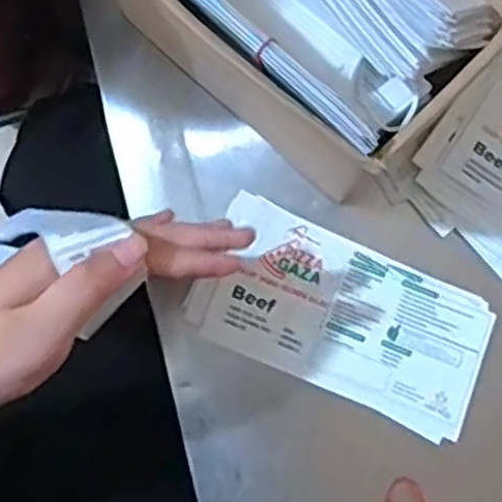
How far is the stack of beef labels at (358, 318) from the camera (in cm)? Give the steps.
Opposite edges: (192, 284), (467, 409)
Real span ~ 16.5 cm
Apparent span = sqrt((467 - 192)**2 + (409 - 284)**2) = 302 px
Focal length ~ 760 px
Depth = focal length * real span / apparent span = 760 * 16.5 / 302 = 41.5 cm
